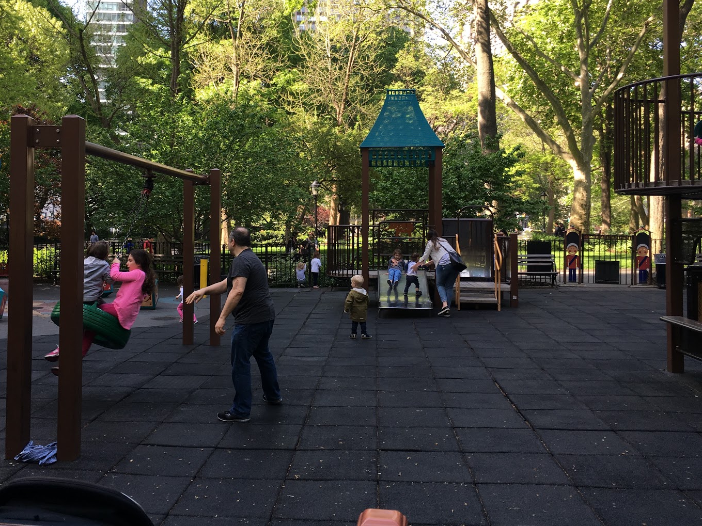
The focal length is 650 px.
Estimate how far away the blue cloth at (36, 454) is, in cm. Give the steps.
Edges: (14, 457), (56, 459)
Real span ≈ 31.7 cm
Span in pixels = √((56 − 14)² + (459 − 457)²) = 42 px
Distance = focal length × real span ÷ span in pixels = 650 × 31.7 ÷ 42 = 490.6 cm
